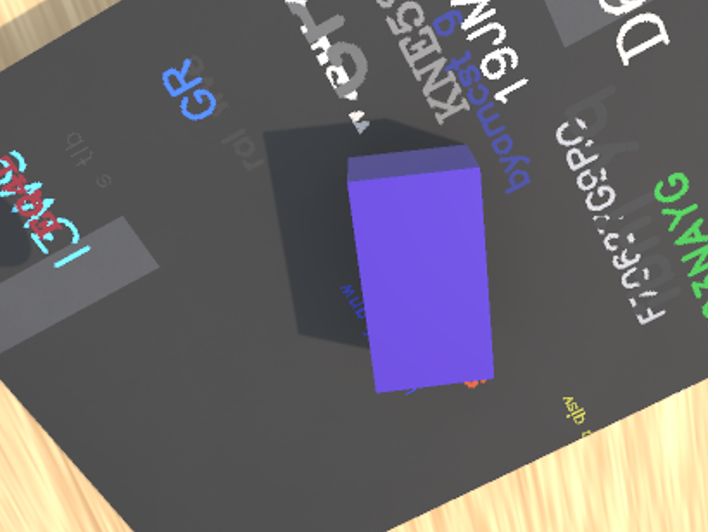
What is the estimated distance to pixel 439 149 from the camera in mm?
191

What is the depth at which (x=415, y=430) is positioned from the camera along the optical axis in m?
0.221

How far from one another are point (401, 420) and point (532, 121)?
0.290ft

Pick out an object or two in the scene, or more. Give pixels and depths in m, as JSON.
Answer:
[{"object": "book", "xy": [389, 26], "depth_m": 0.183}, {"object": "block", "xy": [422, 266], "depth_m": 0.179}]

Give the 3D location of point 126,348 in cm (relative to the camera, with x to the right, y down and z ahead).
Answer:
(-5.9, 2.1, 21.1)

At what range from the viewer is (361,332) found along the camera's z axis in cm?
21.0

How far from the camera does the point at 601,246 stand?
201 mm

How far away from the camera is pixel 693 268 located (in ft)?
0.667

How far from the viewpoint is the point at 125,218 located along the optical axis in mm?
199

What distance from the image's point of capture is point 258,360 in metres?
0.213

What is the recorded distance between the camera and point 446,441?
0.729ft

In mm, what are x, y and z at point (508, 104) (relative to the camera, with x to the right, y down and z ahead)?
(37, -38, 189)
